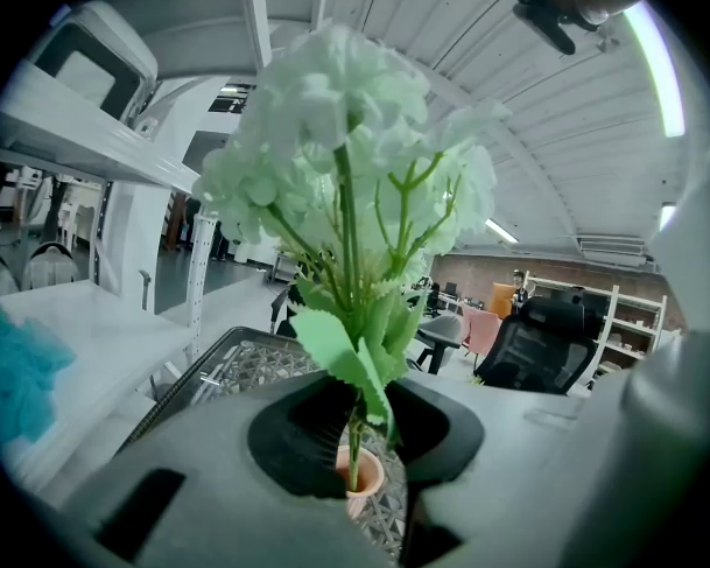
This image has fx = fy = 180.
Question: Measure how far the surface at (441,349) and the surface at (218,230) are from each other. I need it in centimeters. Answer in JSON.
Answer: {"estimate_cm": 382.5}

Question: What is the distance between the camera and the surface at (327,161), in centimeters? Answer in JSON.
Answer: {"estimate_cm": 6.8}

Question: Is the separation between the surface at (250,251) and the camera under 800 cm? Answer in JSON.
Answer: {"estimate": true}

